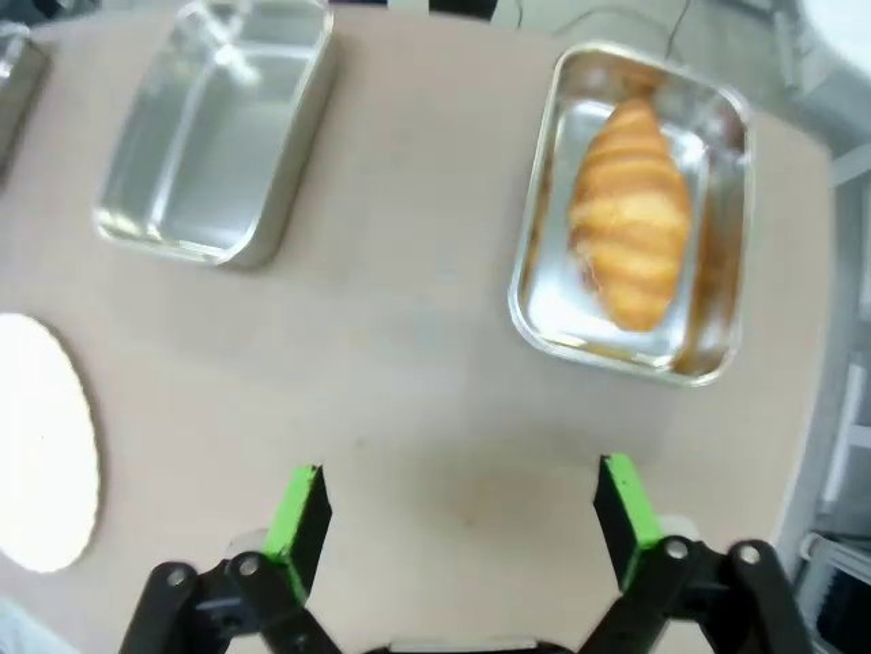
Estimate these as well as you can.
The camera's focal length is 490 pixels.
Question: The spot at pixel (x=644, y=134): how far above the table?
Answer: 0.041 m

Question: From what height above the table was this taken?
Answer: 0.293 m

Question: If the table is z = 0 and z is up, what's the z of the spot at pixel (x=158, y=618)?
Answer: 0.219 m

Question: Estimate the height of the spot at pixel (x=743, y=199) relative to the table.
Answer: 0.050 m

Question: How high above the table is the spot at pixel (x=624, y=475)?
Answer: 0.169 m

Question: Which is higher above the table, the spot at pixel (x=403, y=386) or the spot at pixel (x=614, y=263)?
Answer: the spot at pixel (x=614, y=263)

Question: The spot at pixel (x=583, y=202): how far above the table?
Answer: 0.032 m

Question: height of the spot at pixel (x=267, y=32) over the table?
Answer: 0.020 m

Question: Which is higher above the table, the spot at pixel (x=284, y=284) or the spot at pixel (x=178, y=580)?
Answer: the spot at pixel (x=178, y=580)

